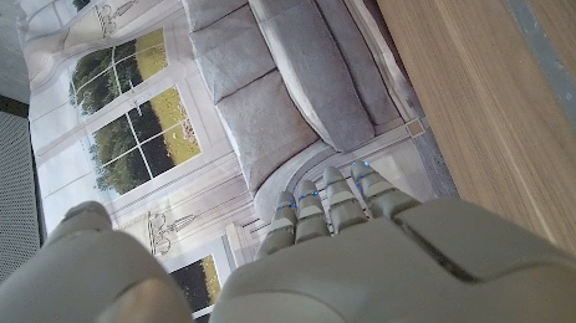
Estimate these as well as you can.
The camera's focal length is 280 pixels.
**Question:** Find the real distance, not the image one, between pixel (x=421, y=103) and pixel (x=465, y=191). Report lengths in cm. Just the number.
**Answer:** 15.7

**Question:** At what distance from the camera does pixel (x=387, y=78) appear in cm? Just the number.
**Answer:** 54.3

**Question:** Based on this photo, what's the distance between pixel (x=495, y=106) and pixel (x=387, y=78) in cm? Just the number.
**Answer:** 23.6

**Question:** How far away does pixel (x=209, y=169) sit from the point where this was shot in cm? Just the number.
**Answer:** 56.9

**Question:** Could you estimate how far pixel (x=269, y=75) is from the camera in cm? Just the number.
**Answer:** 55.9

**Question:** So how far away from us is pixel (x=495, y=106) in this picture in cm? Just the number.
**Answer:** 32.9

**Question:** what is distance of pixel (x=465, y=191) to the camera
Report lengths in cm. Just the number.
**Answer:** 46.6

